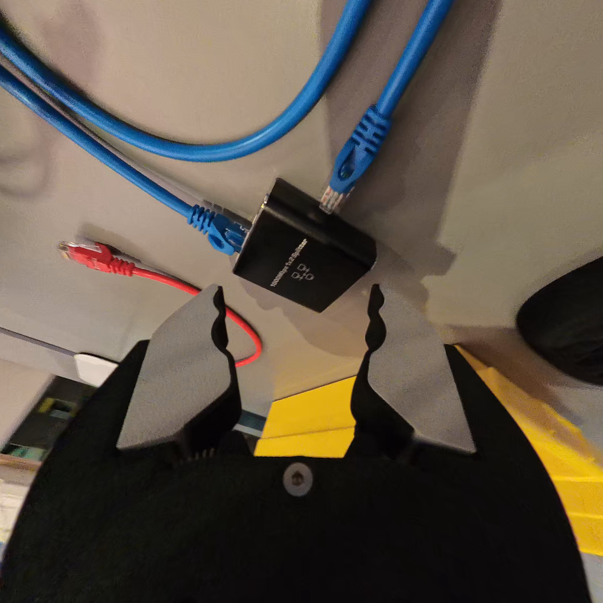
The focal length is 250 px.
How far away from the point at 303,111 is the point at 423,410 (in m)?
0.103

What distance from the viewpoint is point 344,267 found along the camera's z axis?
116 mm

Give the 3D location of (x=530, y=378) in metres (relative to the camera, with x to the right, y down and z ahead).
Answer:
(0.190, 0.064, 0.210)

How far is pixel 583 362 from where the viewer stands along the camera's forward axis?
15.2 cm

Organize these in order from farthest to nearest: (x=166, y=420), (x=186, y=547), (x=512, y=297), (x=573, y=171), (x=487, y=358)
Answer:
1. (x=487, y=358)
2. (x=512, y=297)
3. (x=573, y=171)
4. (x=166, y=420)
5. (x=186, y=547)

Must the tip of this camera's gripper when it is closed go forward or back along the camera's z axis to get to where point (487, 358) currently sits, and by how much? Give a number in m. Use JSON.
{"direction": "forward", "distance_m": 0.053}

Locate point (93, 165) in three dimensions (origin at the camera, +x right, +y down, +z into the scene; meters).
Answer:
(-0.101, -0.066, 0.123)

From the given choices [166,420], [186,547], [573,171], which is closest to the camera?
[186,547]

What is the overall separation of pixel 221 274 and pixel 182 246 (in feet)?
0.093

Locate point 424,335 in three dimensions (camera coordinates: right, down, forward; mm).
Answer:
(45, 13, 92)

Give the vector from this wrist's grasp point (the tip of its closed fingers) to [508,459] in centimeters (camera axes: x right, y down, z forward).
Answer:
(4.8, 4.4, -8.7)

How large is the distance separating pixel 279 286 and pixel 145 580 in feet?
0.349

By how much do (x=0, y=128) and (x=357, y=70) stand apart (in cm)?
15.9

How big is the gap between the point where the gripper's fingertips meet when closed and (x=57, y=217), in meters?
0.152

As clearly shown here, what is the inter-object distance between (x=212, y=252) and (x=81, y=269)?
0.116 meters

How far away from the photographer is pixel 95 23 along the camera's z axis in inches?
3.28

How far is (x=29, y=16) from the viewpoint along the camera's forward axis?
0.084 m

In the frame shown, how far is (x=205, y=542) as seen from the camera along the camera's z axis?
4.1cm

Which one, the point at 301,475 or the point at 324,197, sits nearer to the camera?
the point at 301,475

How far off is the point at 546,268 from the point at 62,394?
14.182ft

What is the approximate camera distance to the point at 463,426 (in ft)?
0.207

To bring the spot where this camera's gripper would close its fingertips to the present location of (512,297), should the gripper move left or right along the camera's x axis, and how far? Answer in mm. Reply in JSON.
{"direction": "right", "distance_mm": 123}

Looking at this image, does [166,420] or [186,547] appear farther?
[166,420]

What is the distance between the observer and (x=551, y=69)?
0.075 metres

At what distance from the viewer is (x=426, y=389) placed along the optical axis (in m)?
0.072

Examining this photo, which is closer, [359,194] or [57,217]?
[359,194]

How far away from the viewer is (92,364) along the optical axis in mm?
352
